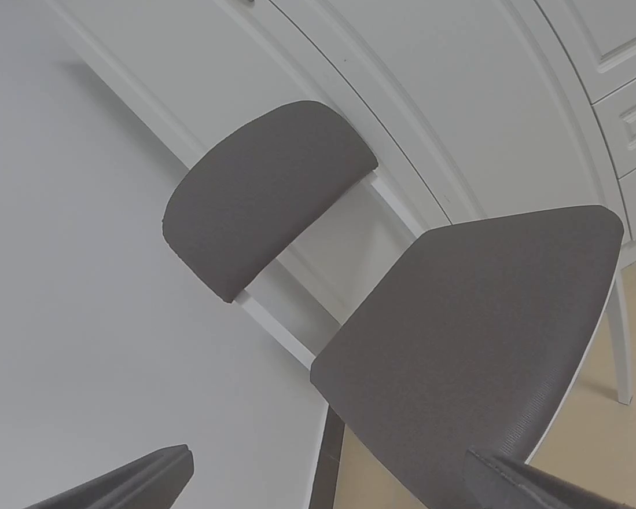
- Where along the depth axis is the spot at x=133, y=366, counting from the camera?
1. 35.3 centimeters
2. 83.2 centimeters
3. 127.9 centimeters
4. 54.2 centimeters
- 4.
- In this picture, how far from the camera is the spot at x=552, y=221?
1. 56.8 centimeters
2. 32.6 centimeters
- 2.
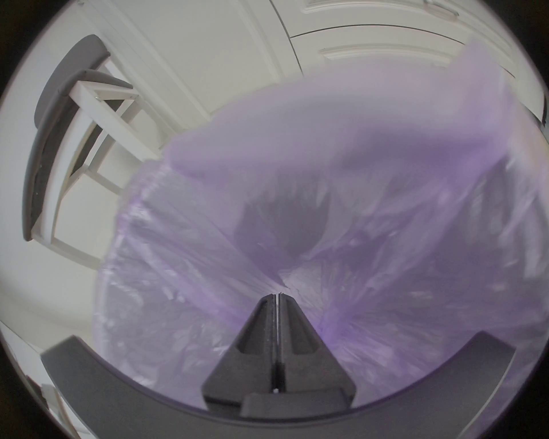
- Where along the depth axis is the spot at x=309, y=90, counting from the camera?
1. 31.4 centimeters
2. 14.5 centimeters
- 1.
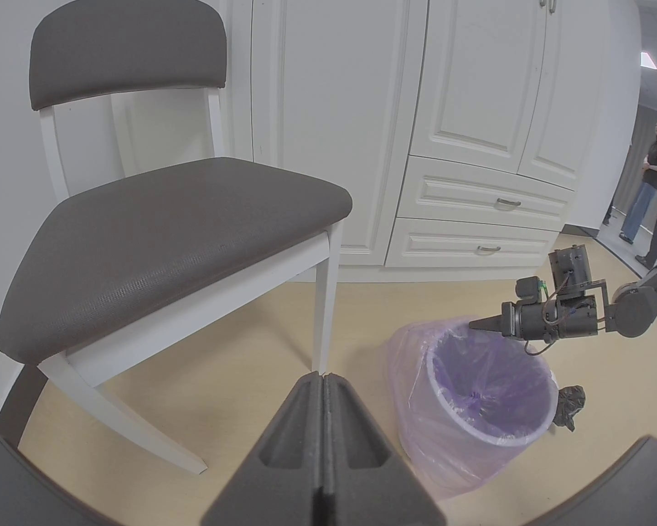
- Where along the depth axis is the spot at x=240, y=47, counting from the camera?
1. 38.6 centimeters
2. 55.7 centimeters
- 1.
